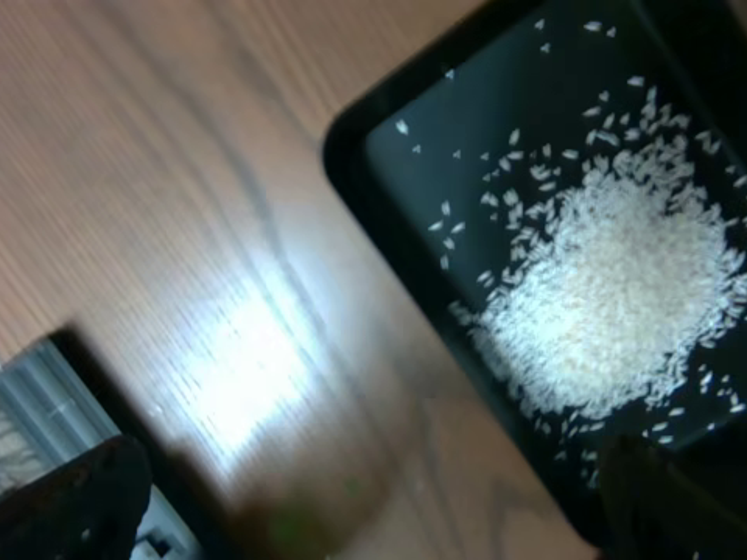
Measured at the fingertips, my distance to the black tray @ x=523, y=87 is 0.233 m.
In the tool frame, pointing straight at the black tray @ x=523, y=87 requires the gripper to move up.
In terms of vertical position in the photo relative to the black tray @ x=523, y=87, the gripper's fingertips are further down.
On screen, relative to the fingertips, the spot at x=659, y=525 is lower.
